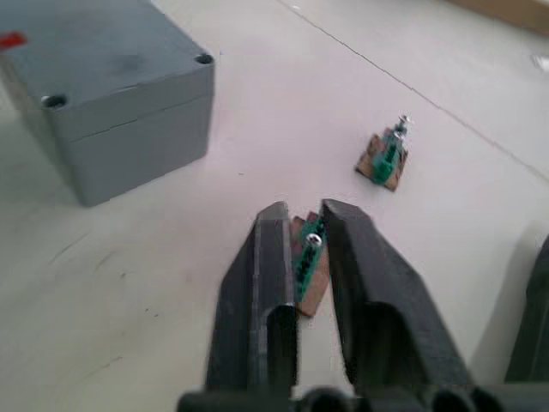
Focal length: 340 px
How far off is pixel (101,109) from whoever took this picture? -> I'd say 12.2 cm.
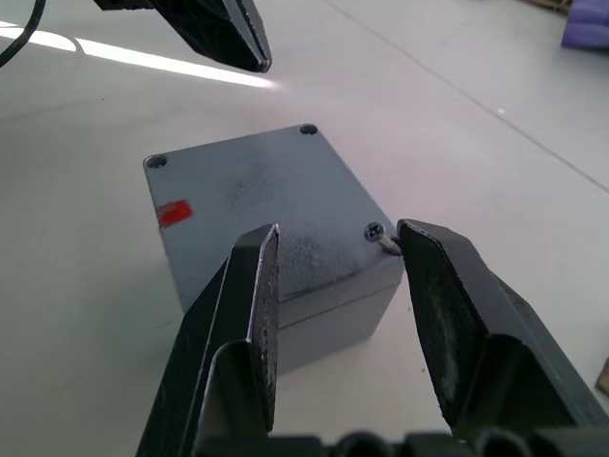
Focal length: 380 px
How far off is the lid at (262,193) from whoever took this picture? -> I'd say 13.0 cm.
